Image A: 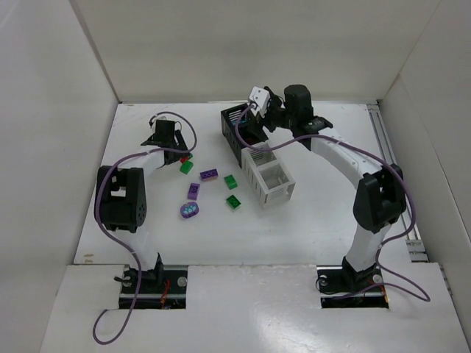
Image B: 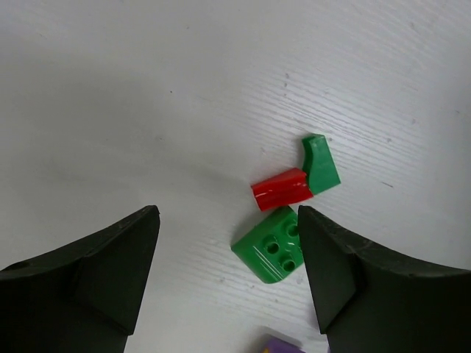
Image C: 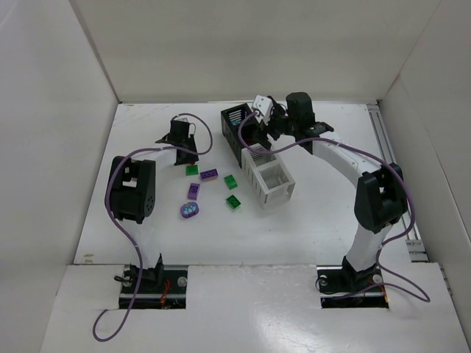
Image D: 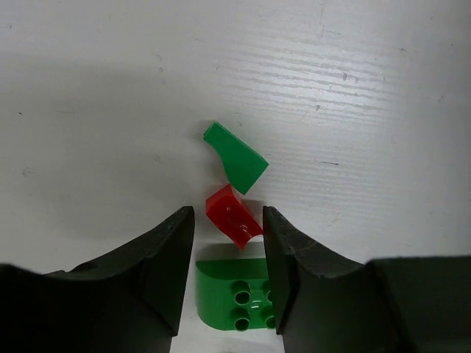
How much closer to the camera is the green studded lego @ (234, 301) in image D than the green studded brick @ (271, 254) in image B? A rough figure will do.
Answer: 3 cm.
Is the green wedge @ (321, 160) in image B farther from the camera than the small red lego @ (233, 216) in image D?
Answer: Yes.
